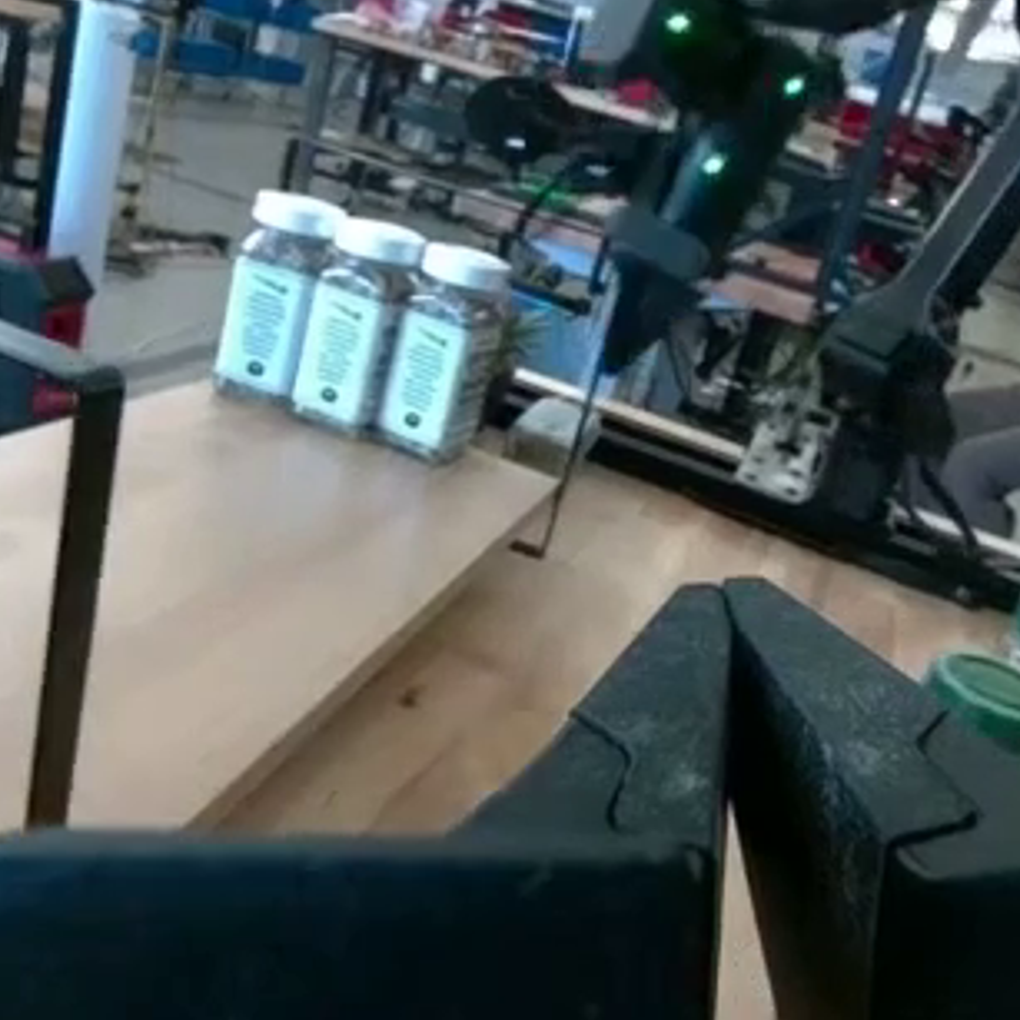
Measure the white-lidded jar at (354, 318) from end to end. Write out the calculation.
True size ~ 10.7 cm
Edges: (325, 422), (382, 224)
Size in the image = sqrt((382 - 325)**2 + (422 - 224)**2) = 206 px
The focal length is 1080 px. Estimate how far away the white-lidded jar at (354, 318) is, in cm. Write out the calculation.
Distance = focal length * true size / size in the image = 1080 * 10.7 / 206 = 56.1 cm
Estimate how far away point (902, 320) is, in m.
0.706
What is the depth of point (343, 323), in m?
0.551
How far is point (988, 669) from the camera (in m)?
0.357
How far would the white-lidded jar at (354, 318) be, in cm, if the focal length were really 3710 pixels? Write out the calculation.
Distance = focal length * true size / size in the image = 3710 * 10.7 / 206 = 192.7 cm
